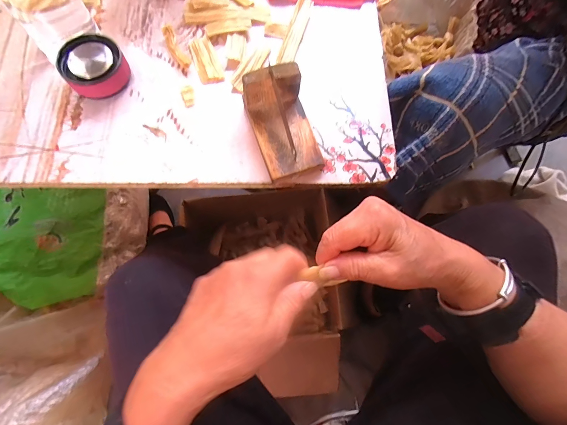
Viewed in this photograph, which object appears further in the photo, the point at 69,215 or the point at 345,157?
the point at 69,215

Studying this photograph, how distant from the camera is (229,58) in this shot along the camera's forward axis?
360 millimetres

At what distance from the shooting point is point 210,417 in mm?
309

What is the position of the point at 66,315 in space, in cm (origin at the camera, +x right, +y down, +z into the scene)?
(-39.4, 18.6, 53.7)

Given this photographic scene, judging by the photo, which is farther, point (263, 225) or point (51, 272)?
point (263, 225)

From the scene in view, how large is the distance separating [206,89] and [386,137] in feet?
0.74

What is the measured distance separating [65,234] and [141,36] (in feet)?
1.35

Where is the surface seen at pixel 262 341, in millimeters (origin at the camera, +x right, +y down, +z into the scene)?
(-14, 85, 196)

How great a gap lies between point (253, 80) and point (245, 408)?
0.36 metres

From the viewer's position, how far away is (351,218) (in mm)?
233

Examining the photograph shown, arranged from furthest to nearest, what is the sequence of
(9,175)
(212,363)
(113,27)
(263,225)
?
(263,225) → (113,27) → (9,175) → (212,363)

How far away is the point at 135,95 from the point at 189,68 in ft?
0.24

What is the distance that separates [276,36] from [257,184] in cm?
20.2

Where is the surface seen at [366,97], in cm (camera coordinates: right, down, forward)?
(10.4, -14.4, 37.0)

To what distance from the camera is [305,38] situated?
0.39 m

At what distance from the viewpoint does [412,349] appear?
38.0 centimetres

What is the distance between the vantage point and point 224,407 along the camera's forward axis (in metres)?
0.32

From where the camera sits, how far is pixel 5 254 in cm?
52.5

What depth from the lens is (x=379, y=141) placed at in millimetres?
351

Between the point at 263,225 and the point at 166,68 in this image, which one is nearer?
the point at 166,68

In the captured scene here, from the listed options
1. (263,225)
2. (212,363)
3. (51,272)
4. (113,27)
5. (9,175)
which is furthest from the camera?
(263,225)

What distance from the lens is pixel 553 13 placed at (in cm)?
43.5

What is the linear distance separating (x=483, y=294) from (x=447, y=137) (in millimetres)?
241
